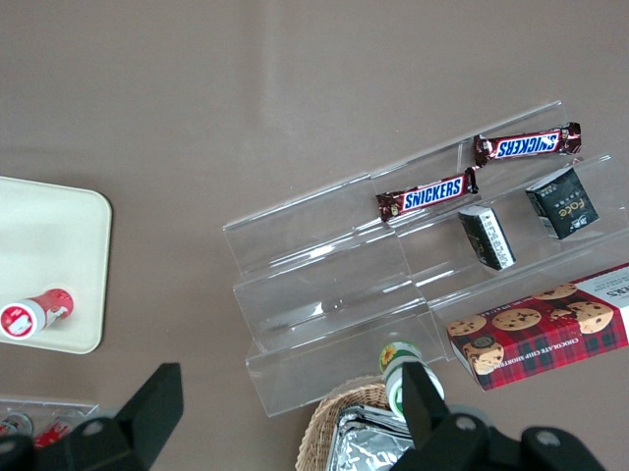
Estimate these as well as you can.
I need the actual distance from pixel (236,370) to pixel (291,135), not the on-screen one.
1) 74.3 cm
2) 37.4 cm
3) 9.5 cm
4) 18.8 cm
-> 2)
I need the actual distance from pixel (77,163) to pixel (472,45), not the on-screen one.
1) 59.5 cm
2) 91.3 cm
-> 1)
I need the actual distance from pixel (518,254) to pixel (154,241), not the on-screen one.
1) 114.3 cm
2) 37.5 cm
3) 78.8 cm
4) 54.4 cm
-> 4)
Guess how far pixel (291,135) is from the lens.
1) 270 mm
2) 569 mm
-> 2)
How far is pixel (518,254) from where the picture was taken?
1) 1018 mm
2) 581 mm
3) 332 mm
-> 2)
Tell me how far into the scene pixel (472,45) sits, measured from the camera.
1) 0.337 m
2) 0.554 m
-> 2)
